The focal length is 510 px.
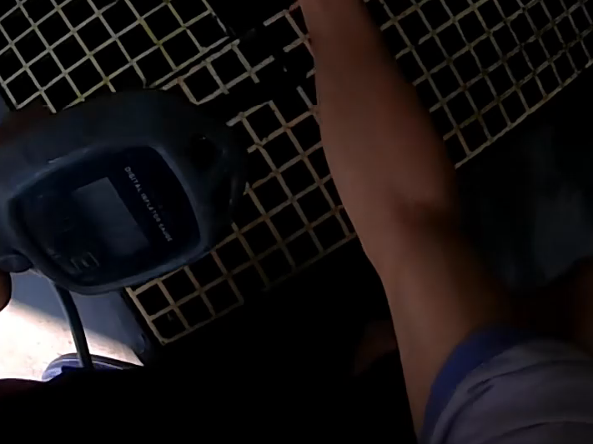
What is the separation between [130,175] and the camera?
204mm

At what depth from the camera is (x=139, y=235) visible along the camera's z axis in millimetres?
229

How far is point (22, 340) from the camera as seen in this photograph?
614mm

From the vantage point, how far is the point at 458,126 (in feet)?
2.04

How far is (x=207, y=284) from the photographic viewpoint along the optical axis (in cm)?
61.6

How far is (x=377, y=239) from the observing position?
0.35m

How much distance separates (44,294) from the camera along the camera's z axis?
0.60 meters

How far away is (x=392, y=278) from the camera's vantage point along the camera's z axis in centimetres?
33.1

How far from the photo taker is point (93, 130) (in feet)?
0.61
